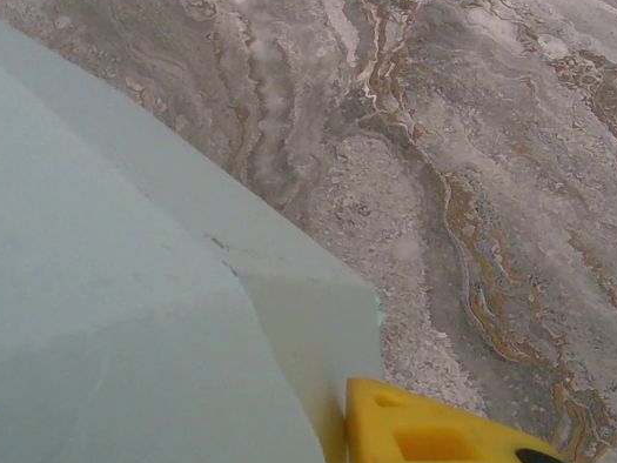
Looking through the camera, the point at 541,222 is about 20.0 cm away.
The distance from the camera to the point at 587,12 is 24.1 cm.
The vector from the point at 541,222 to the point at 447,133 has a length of 6.0 cm.
